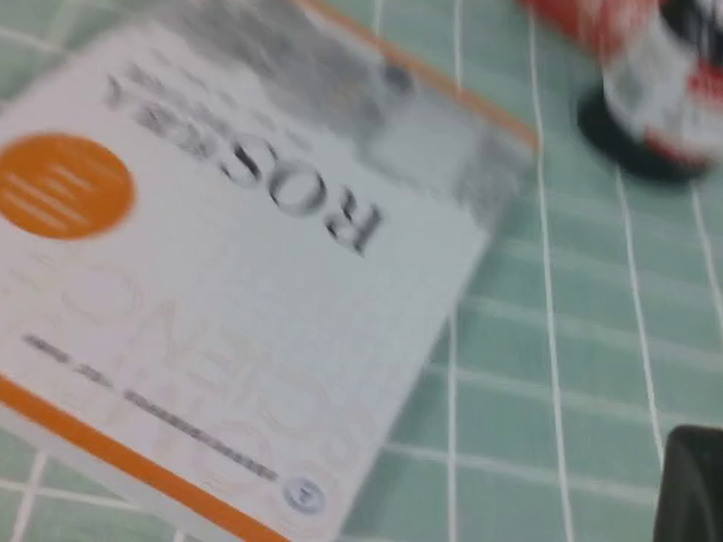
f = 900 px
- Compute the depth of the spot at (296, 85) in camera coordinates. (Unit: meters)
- 0.425m.
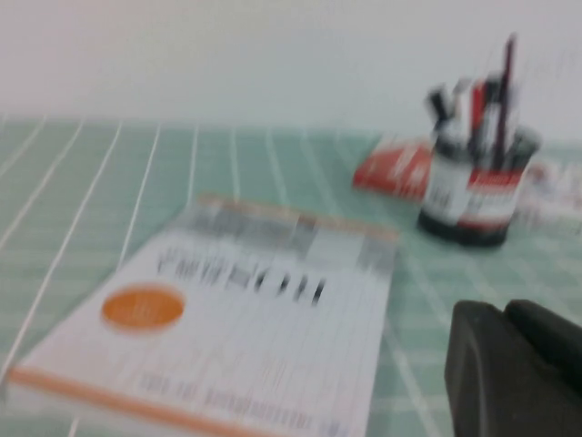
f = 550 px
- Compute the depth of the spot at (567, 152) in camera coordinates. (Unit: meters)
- 0.794m.
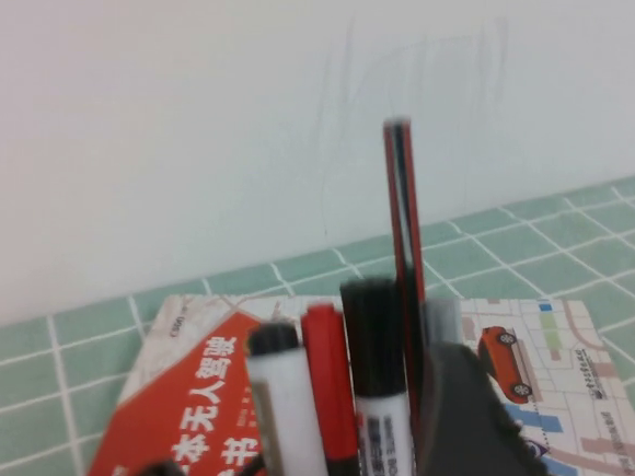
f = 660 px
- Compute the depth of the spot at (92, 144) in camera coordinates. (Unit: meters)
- 0.396m.
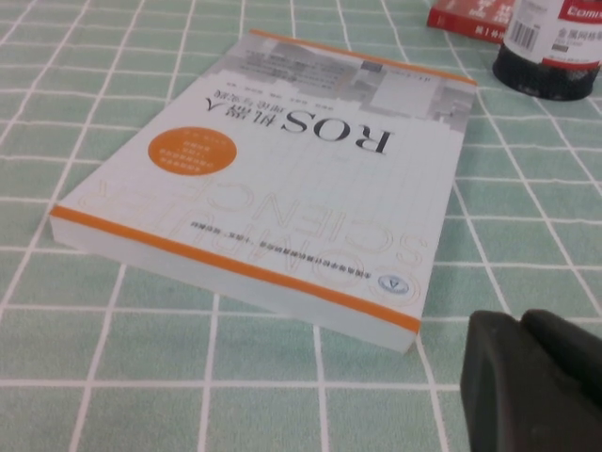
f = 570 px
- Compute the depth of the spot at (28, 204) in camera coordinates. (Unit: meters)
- 0.328m.
